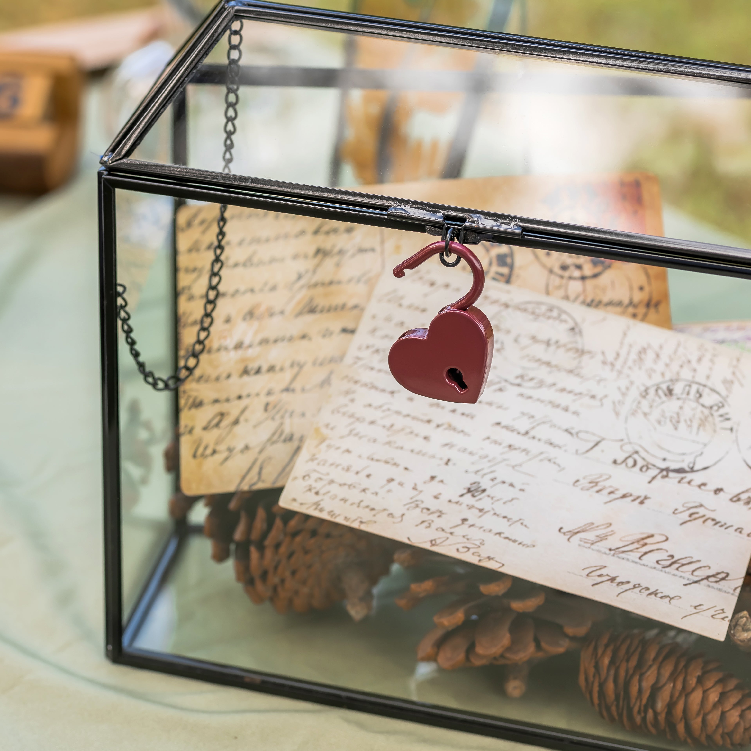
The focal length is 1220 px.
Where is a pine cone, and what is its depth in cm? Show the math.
Position in the image: (287, 551)
Endpoints: (173, 497), (371, 587)
Span in pixels = sqrt((371 - 173)^2 + (587 - 497)^2) = 217 px
Actual span: about 7.0 cm
Depth = focal length * actual span / span in pixels = 1220 * 7.0 / 217 = 39.4 cm
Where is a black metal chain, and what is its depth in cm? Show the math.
Position in the image: (218, 245)
Endpoints: (161, 390), (239, 20)
Span in pixels = sqrt((239 - 161)^2 + (390 - 20)^2) = 378 px
Actual span: about 11.6 cm
Depth = focal length * actual span / span in pixels = 1220 * 11.6 / 378 = 37.4 cm
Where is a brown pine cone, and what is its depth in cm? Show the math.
Position in the image: (498, 621)
Endpoints: (397, 603), (585, 633)
Span in pixels = sqrt((585 - 397)^2 + (633 - 603)^2) = 190 px
Actual span: about 5.8 cm
Depth = focal length * actual span / span in pixels = 1220 * 5.8 / 190 = 37.2 cm
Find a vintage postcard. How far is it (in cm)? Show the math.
Position in the image: (330, 300)
Endpoints: (180, 390), (653, 194)
Span in pixels = sqrt((653 - 180)^2 + (390 - 194)^2) = 512 px
Actual span: about 15.5 cm
Depth = focal length * actual span / span in pixels = 1220 * 15.5 / 512 = 36.9 cm
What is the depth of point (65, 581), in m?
0.43
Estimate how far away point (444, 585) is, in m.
0.37
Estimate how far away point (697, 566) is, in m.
0.35
